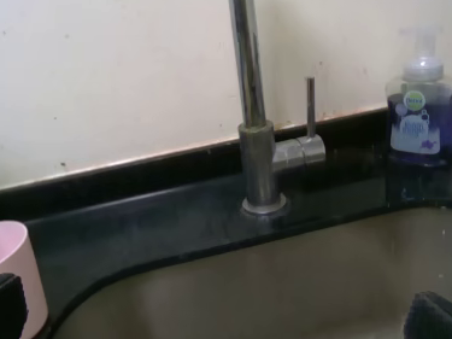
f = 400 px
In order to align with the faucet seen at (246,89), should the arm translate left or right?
right
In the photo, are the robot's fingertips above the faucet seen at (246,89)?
no
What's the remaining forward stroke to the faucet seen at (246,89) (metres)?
0.32
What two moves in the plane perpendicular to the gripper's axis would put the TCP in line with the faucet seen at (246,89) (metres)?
right 0.03, down 0.05
